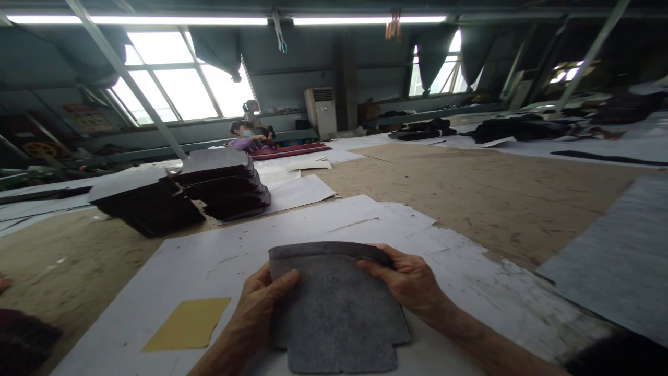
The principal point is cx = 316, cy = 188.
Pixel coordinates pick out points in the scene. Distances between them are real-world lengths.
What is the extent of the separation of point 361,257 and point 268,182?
2.097 ft

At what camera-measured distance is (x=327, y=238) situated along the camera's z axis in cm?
37.6

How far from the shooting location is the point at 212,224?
0.504 meters

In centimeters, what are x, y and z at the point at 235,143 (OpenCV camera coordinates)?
(-70.8, -52.7, 146.7)

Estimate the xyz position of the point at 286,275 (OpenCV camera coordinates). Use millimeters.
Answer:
(-38, 150, 218)

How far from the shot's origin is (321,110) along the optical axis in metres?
3.888

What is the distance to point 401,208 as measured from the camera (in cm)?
44.5

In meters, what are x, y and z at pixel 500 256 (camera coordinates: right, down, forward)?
(0.304, 0.148, 0.276)

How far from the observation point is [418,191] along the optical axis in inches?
20.26

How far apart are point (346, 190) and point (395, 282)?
17.00 inches

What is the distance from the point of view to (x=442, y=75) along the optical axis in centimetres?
464.0

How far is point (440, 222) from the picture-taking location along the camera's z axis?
1.213ft

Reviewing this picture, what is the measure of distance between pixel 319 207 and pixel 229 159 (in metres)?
0.313

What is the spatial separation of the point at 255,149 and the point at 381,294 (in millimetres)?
1873

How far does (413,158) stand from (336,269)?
0.823 m

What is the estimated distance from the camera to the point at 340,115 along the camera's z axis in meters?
3.839

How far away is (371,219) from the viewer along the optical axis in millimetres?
418
